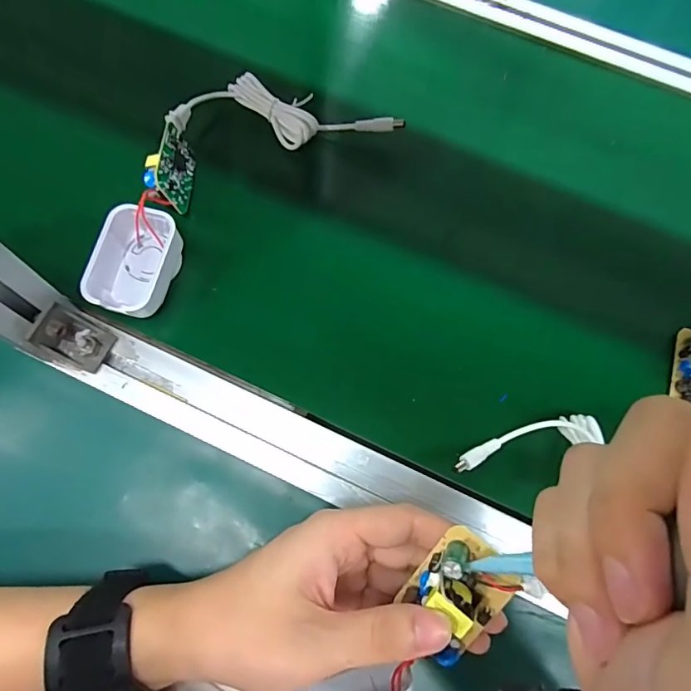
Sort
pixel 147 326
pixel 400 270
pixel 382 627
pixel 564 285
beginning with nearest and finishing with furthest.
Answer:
pixel 382 627 → pixel 147 326 → pixel 400 270 → pixel 564 285

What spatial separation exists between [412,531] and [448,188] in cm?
40.6

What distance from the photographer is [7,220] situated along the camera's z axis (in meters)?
0.503

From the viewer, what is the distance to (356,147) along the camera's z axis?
0.491 meters

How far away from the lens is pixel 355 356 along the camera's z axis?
42.3 cm

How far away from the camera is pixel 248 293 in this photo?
0.375m

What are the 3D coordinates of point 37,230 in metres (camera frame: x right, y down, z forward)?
(-0.355, -0.133, 0.546)

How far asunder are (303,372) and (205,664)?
233 millimetres

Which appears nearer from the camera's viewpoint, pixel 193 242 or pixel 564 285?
pixel 193 242

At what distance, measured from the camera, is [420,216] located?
21.10 inches

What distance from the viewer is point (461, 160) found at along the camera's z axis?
0.514 metres

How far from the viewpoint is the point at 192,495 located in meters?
0.298

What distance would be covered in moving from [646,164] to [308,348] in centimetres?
51.9

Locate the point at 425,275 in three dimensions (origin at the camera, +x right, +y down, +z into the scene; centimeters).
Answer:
(7.4, -6.5, 43.6)

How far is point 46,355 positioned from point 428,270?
309 millimetres

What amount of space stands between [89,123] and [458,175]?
0.469 m

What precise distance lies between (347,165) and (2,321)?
0.347 meters

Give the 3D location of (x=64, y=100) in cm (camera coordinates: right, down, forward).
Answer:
(-33.5, -29.2, 56.5)

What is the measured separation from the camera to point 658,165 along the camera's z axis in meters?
0.605

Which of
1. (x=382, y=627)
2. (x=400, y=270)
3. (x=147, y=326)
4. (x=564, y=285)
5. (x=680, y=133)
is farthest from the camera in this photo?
(x=680, y=133)

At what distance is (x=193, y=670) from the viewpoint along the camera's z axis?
0.204m

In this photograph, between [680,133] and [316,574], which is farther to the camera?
[680,133]

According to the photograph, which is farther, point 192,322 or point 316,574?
point 192,322
